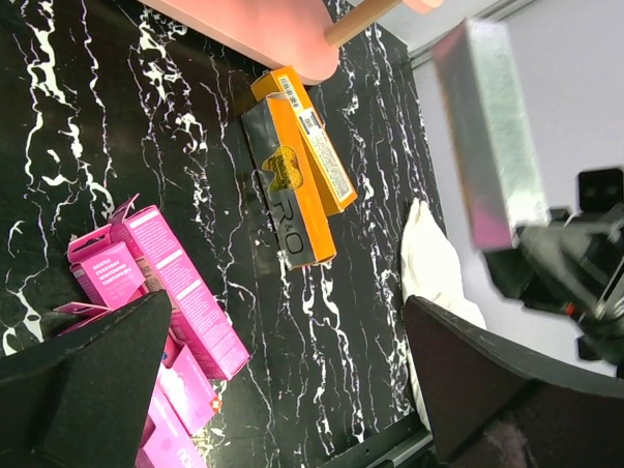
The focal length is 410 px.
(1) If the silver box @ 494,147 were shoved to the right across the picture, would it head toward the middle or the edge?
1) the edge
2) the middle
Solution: 1) the edge
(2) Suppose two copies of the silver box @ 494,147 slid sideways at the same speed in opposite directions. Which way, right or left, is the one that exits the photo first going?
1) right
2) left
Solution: 1) right
